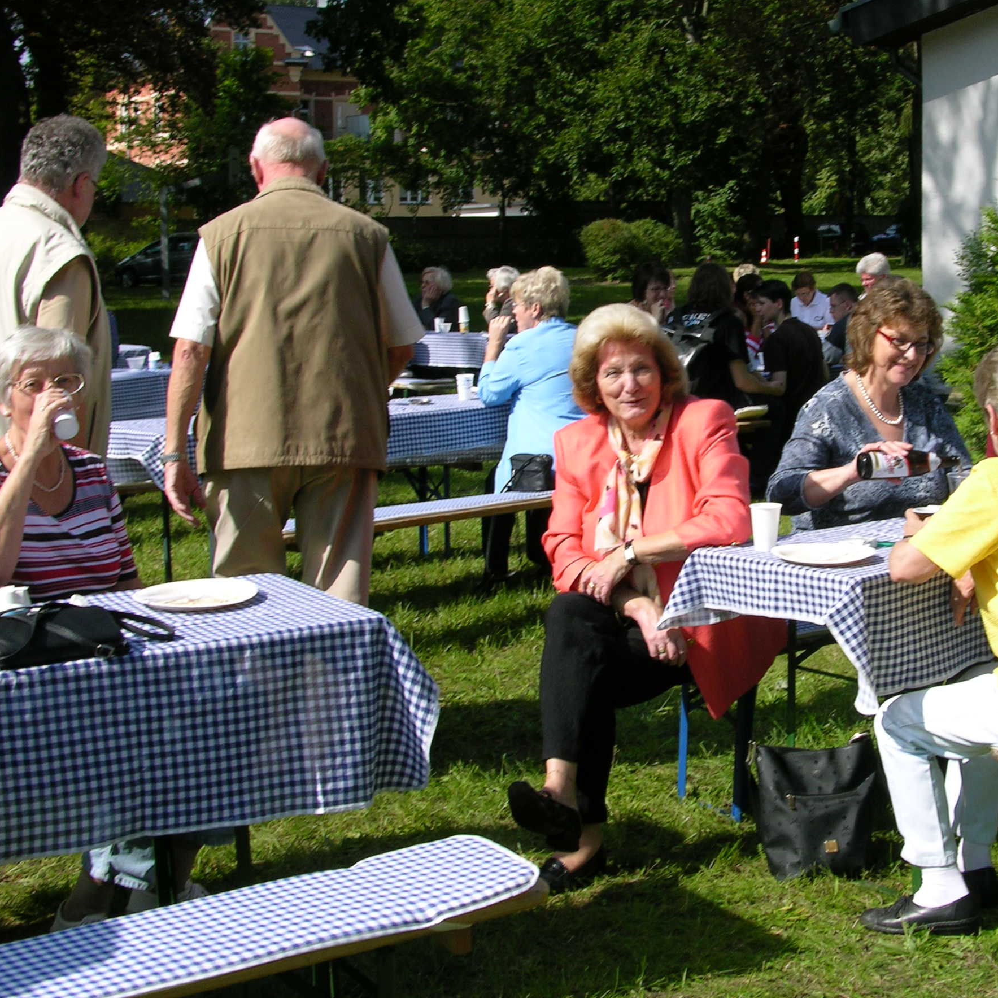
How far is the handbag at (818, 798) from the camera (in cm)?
430.2
